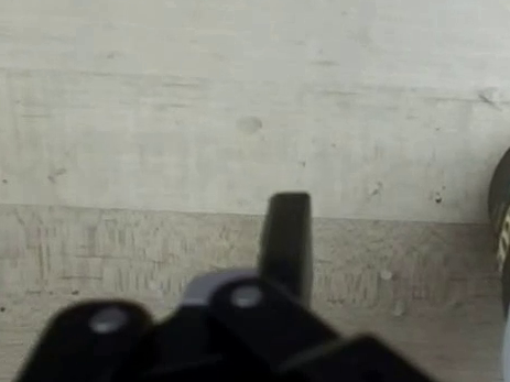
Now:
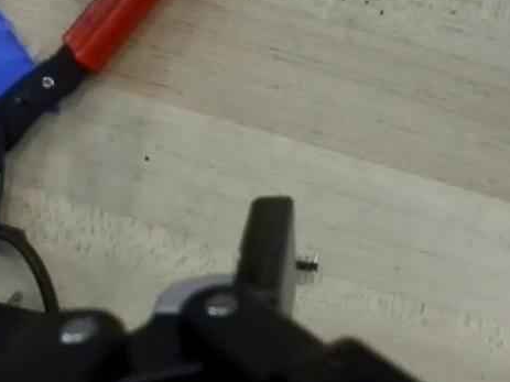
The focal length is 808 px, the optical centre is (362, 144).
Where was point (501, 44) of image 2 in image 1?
hidden
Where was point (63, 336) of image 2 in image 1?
on the gripper
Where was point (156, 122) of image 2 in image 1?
out of view
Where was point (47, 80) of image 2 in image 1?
out of view
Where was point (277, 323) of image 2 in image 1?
on the gripper
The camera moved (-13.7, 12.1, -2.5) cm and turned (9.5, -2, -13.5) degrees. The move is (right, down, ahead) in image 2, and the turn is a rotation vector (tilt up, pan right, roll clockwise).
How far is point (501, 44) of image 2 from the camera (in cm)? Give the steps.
In image 1: hidden, so can't triangulate
Depth by eye: about 29.6 cm
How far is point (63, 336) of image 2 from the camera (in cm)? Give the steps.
In image 1: it moves with the camera, so can't triangulate
Depth by eye: about 10.5 cm
